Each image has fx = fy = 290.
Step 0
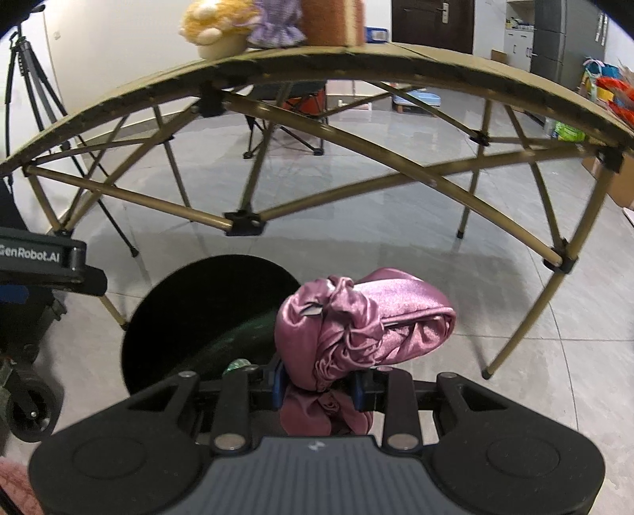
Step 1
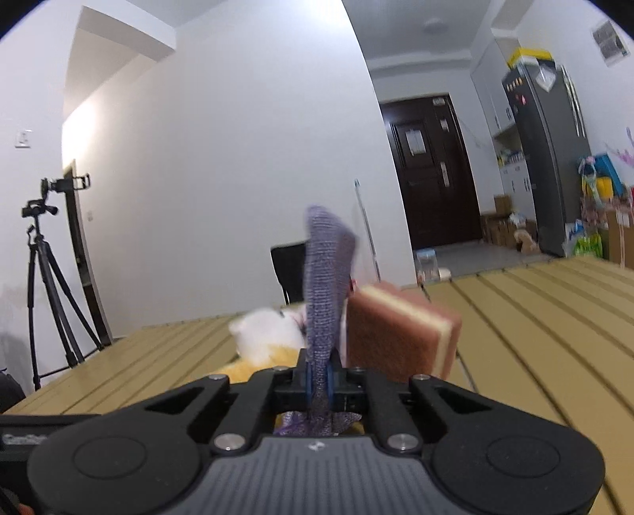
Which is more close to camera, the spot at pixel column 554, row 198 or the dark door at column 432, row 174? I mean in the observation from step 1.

The spot at pixel column 554, row 198 is nearer.

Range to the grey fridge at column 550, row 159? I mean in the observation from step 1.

Its depth is about 1719 mm.

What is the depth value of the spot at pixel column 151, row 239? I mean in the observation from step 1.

Close to 2047 mm.

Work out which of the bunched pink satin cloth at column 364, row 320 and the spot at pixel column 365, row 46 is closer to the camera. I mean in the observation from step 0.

The bunched pink satin cloth at column 364, row 320 is in front.

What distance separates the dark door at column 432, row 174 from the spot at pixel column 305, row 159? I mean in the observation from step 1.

Somewhere around 2599 mm.

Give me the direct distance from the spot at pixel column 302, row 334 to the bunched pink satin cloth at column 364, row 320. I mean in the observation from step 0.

Estimated: 22 mm.

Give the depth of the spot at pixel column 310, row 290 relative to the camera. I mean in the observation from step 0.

103 mm or so.

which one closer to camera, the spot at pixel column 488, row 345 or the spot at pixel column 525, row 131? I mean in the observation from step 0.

Looks like the spot at pixel column 488, row 345.

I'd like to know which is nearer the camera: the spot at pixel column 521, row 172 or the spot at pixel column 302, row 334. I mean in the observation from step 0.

The spot at pixel column 302, row 334, by the look of it.

